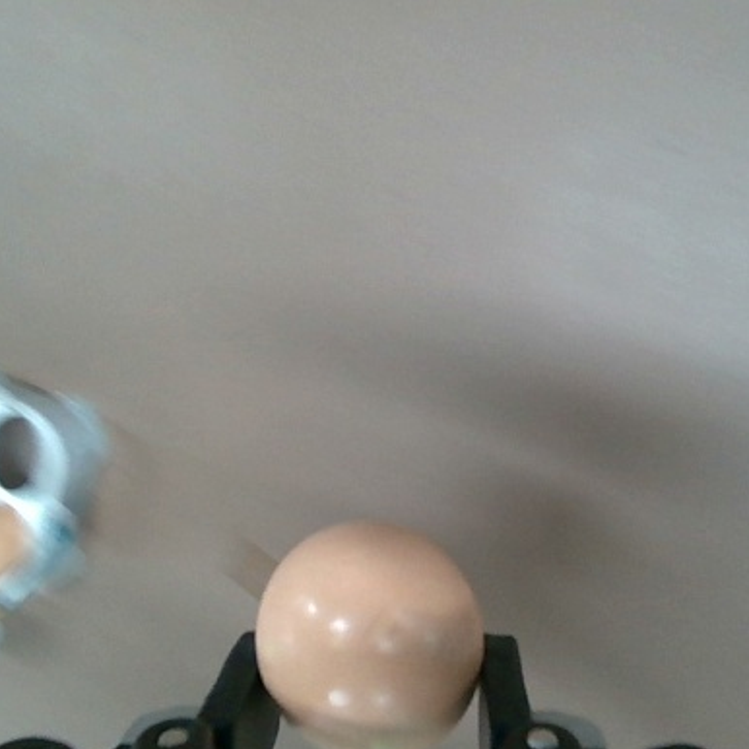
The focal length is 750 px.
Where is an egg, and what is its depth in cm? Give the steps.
Pixel: (367, 641)
Opposite edges: (261, 670), (478, 604)
Apparent size = √((478 - 261)² + (670 - 604)²) = 227 px
Physical size ≈ 4.2 cm
Depth = focal length · physical size / apparent size = 750 · 4.2 / 227 = 13.9 cm
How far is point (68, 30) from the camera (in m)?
0.355
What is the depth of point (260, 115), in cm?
33.4
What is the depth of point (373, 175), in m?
0.323
